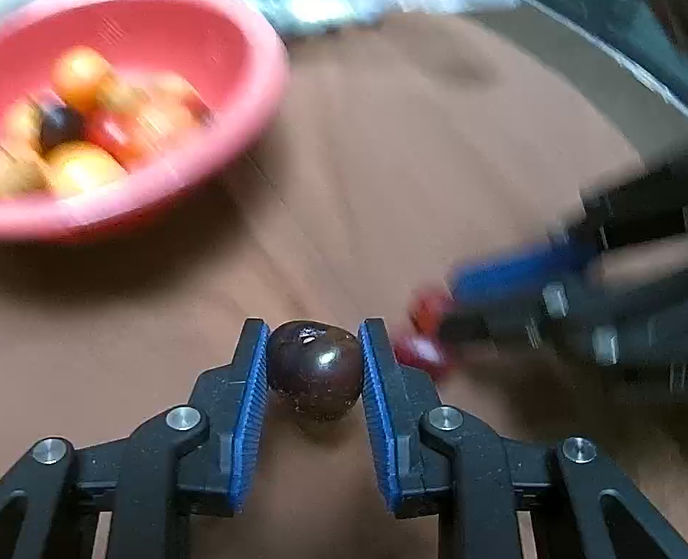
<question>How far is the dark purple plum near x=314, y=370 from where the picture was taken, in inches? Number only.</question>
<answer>4.4</answer>
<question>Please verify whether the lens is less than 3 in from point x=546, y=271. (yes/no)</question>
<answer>no</answer>
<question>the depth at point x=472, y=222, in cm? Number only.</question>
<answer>22.1</answer>
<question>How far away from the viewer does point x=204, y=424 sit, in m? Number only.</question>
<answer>0.079</answer>
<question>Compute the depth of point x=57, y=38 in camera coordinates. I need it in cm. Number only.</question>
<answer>19.8</answer>
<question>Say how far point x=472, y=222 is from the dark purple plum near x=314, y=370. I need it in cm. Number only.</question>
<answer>14.1</answer>
